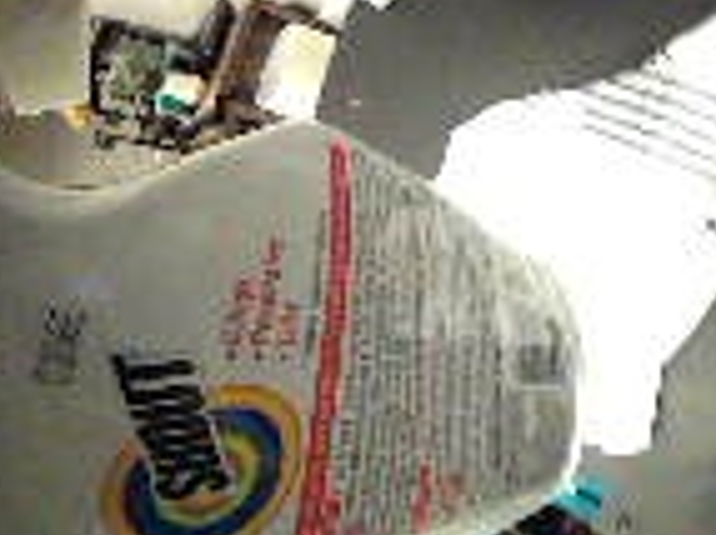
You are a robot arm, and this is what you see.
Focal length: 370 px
Comparing the spot at pixel <342, 47> with the spot at pixel <668, 17>, the object at greater depth is the spot at pixel <342, 47>.
In this image, the spot at pixel <483, 167> is behind the spot at pixel <638, 312> by roughly 13 centimetres.
The spot at pixel <568, 167> sits deeper in the scene than the spot at pixel <658, 252>, by 6 centimetres.
As the crow flies, the spot at pixel <668, 17> to the spot at pixel <483, 167> is 22 centimetres.
The distance from the spot at pixel <638, 312> to the spot at pixel <232, 77> is 132 centimetres.
Looking through the camera, the spot at pixel <232, 77> is about 118 centimetres away.
